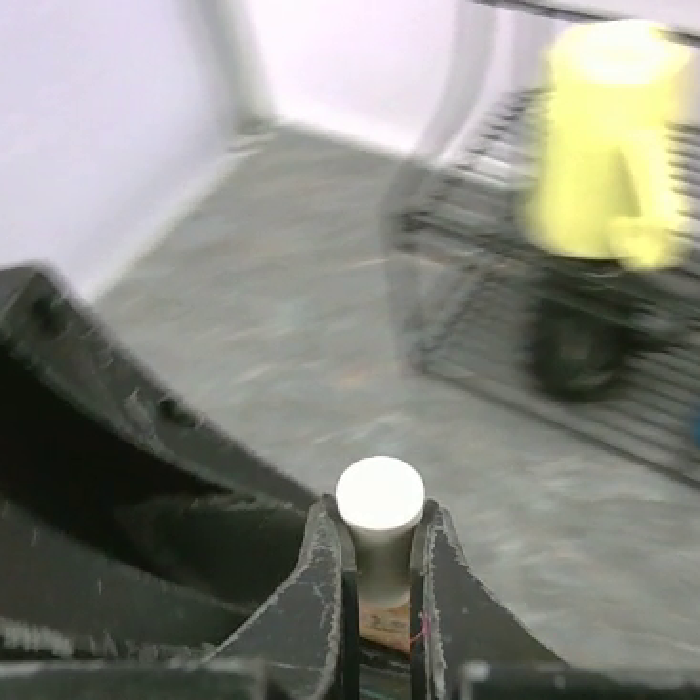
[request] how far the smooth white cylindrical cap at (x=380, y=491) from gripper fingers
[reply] 2.0 cm
